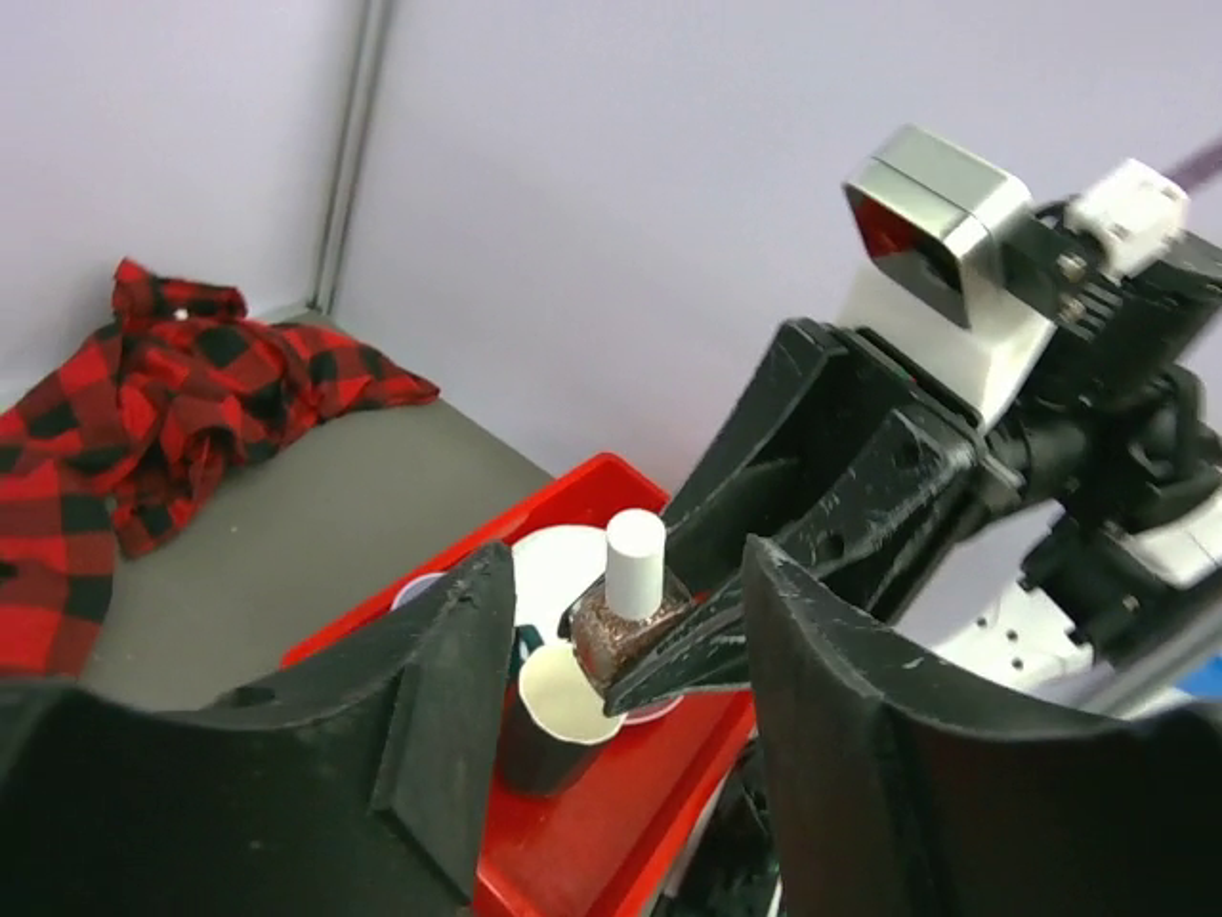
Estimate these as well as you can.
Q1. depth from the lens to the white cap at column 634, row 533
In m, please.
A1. I'd say 0.196 meters.

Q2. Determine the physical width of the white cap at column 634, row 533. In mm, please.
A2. It measures about 15 millimeters.

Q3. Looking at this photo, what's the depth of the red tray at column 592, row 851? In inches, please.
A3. Roughly 22.4 inches.

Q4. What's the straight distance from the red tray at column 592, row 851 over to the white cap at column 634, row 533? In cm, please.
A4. Around 46.9 centimeters, point to point.

